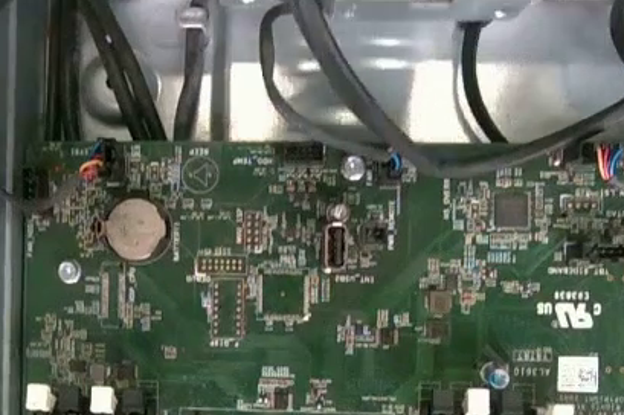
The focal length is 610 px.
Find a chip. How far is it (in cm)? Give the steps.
Pixel: (511, 203)
Opposite edges: (511, 189), (511, 228)
Apparent span = 228 - 189 = 39 px
Real span ≈ 1.2 cm
Distance = focal length × real span / apparent span = 610 × 1.2 / 39 = 18.8 cm
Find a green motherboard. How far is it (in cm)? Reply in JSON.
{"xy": [528, 325], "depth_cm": 19.6}
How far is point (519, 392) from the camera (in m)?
0.180
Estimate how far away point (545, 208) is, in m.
0.196
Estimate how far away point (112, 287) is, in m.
0.204
